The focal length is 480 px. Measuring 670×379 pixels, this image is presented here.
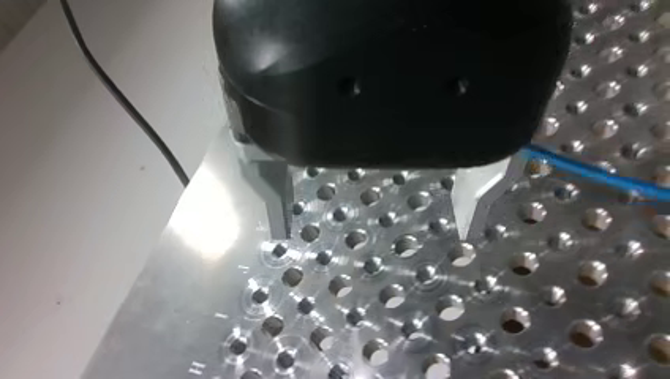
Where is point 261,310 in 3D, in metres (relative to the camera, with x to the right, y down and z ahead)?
(-0.030, 0.040, 0.182)

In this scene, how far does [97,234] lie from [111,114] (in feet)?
1.467

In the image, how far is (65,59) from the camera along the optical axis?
5.686 ft

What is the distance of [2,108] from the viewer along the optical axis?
1.671 metres

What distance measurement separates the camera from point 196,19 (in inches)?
64.89

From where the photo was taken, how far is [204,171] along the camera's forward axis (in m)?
0.231

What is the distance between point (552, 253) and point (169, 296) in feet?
0.481

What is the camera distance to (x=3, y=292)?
3.818 ft

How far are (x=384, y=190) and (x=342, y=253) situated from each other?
1.25 inches

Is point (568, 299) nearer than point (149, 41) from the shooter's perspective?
Yes

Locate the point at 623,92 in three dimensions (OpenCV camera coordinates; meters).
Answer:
(0.109, -0.043, 0.186)

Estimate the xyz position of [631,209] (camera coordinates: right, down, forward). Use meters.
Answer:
(0.097, 0.002, 0.161)

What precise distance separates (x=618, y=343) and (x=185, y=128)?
131.0cm

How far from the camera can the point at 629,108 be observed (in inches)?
7.16

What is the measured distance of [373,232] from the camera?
0.608ft

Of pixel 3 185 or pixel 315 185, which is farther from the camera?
pixel 3 185

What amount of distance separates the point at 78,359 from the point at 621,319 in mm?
1108

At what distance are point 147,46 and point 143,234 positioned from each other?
79.7 centimetres

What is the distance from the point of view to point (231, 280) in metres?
0.193

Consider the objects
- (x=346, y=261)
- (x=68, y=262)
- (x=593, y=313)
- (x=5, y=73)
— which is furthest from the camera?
(x=5, y=73)

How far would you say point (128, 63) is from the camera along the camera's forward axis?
5.238 feet

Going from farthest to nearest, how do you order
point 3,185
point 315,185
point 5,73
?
point 5,73 > point 3,185 > point 315,185

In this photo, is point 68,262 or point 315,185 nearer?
point 315,185
